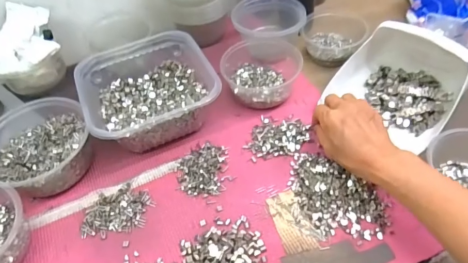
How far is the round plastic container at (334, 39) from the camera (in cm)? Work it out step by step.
Edges: (300, 34), (369, 34)
Real size ≈ 11.8 cm
Size in the image = 369 - 300 = 69 px
Focal length ≈ 350 px
Depth = focal length · real size / size in the image = 350 · 11.8 / 69 = 59.9 cm
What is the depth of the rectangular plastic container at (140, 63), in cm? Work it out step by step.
Edges: (82, 112), (215, 71)
Real size ≈ 20.1 cm
Size in the image = √((215 - 82)² + (112 - 71)²) = 139 px
Depth = focal length · real size / size in the image = 350 · 20.1 / 139 = 50.6 cm
